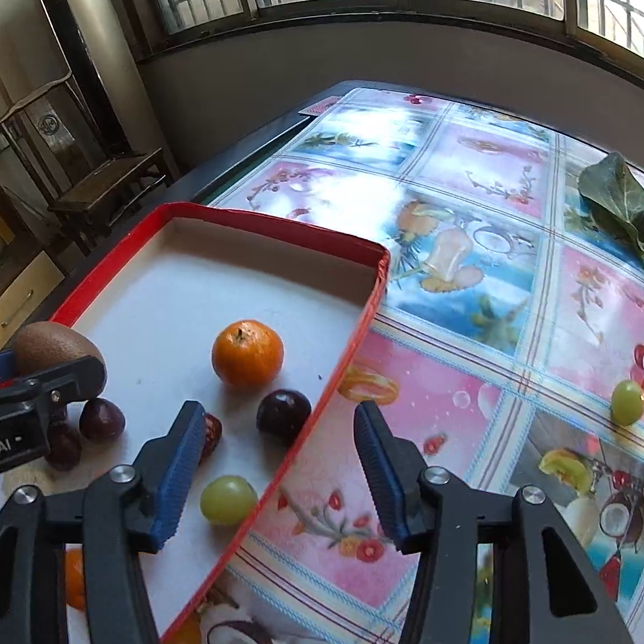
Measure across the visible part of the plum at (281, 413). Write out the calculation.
True size: about 2.3 cm
Opposite edges: (270, 435), (295, 390)
Apparent size = sqrt((295 - 270)^2 + (435 - 390)^2) = 51 px
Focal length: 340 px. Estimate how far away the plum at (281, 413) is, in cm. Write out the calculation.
Distance from the camera = focal length * true size / apparent size = 340 * 2.3 / 51 = 15.3 cm
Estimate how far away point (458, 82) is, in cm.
78.5
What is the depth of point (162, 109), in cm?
155.5
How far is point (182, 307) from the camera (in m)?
0.23
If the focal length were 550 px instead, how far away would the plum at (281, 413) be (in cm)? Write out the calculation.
Distance from the camera = focal length * true size / apparent size = 550 * 2.3 / 51 = 24.8 cm
